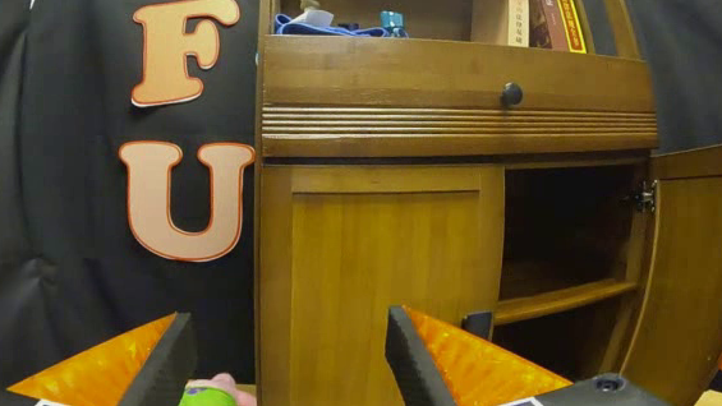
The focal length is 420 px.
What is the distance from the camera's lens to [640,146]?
483mm

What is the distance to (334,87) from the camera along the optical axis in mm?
407

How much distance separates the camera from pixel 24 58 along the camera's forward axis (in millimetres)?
714

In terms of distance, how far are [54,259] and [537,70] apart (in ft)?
3.505

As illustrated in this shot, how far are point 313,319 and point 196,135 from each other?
1.927ft

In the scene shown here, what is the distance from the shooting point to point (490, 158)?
1.469ft

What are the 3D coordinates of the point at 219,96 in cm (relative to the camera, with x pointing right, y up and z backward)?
(-31.1, 26.3, -82.9)

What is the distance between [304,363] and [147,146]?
65.3cm

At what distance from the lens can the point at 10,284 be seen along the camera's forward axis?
0.671 meters

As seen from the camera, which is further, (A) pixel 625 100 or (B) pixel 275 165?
(A) pixel 625 100

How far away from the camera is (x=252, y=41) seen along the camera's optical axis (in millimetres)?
839

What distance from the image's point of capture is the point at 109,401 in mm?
84

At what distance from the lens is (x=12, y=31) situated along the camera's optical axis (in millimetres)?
658

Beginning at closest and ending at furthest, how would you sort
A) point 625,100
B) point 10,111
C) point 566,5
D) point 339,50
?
point 339,50 → point 625,100 → point 566,5 → point 10,111

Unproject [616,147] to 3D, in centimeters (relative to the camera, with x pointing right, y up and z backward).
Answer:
(35.1, 6.4, -47.5)

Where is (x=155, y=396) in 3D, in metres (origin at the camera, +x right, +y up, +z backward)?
(-0.056, -0.070, -0.100)

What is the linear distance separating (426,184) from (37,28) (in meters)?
1.057

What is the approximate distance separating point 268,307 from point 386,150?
0.227 m

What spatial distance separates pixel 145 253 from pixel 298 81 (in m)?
0.686

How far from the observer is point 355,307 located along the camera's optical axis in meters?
0.441

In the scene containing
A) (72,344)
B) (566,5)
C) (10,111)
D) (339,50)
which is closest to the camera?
(339,50)

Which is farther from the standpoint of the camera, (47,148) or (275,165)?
(47,148)

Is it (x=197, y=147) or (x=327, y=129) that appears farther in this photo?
(x=197, y=147)
